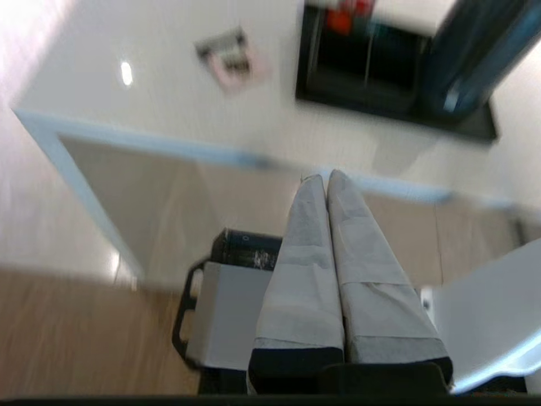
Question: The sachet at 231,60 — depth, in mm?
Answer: 579

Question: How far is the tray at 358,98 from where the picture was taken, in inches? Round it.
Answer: 20

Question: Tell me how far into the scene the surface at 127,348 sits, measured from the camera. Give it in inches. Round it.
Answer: 43

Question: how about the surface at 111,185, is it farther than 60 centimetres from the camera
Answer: yes

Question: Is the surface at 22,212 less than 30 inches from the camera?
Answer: no

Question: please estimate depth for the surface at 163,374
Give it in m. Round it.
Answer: 1.08

